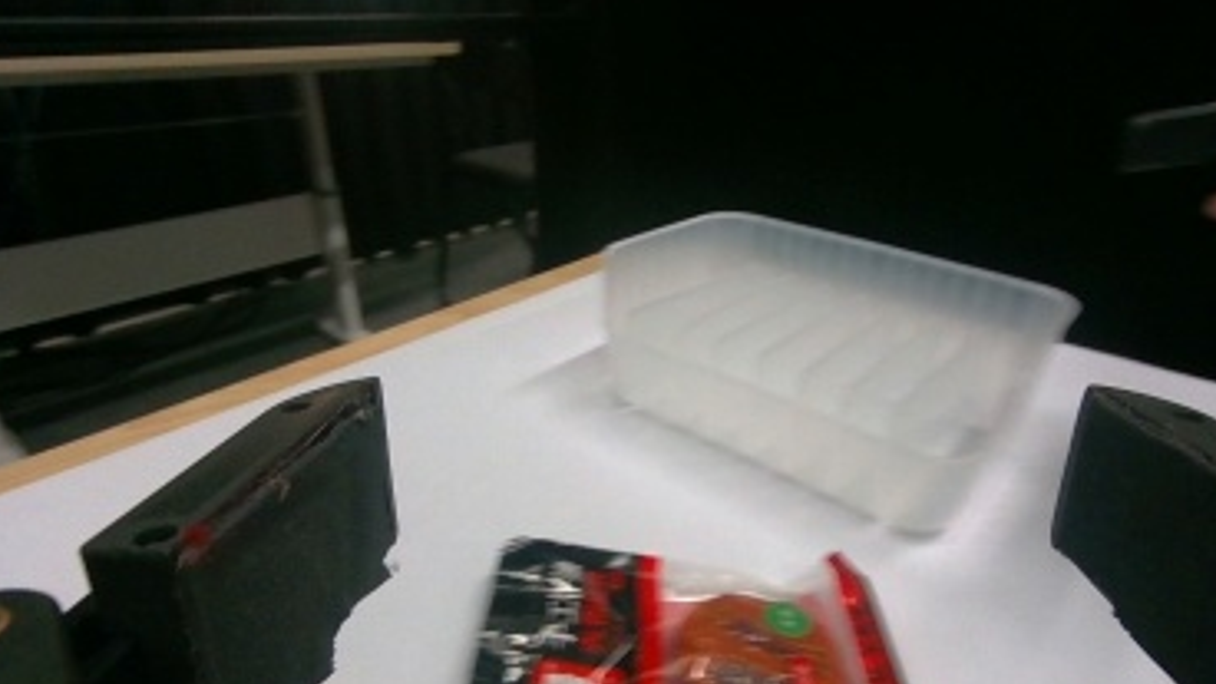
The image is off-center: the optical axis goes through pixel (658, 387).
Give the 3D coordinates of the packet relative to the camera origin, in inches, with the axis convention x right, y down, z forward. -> (0.2, 3.9, 9.8)
